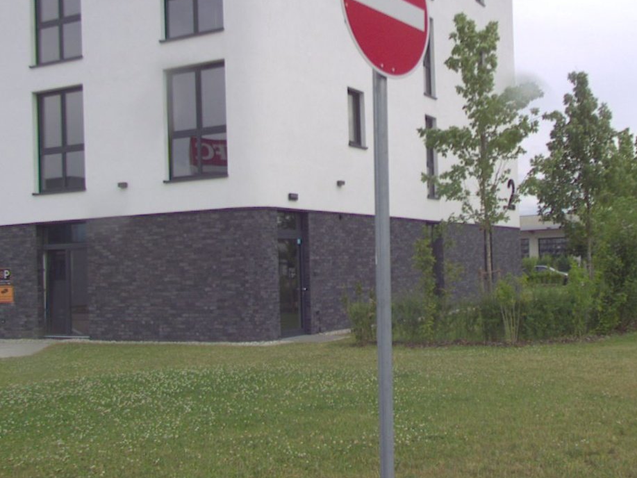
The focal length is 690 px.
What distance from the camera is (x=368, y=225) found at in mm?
18536

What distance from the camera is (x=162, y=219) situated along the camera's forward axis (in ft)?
52.8

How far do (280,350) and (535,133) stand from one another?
6.37 meters

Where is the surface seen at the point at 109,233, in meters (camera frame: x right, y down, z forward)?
(-4.97, -0.14, 16.76)

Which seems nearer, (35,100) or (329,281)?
(329,281)

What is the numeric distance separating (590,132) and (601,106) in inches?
31.6

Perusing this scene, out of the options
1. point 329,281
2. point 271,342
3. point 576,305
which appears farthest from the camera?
point 329,281

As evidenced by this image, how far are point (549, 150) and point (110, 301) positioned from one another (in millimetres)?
12329

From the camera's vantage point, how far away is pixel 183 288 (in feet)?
51.7

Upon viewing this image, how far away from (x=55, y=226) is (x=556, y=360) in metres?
13.1

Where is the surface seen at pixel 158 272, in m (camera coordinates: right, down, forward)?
(-3.66, 0.73, 16.06)

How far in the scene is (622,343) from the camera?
1162cm

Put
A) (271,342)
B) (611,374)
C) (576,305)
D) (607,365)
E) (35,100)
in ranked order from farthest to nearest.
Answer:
(35,100)
(271,342)
(576,305)
(607,365)
(611,374)

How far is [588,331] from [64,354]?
34.5 ft

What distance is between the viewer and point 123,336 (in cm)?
1652

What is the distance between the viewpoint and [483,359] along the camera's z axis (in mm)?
10110

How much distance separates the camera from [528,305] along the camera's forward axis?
1199cm

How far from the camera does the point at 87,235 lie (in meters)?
17.1

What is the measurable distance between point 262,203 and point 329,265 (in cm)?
270

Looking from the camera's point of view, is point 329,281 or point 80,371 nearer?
point 80,371

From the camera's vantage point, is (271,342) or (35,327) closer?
(271,342)

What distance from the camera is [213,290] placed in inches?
606

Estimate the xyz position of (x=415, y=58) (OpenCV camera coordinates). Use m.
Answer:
(0.40, -0.73, 2.89)
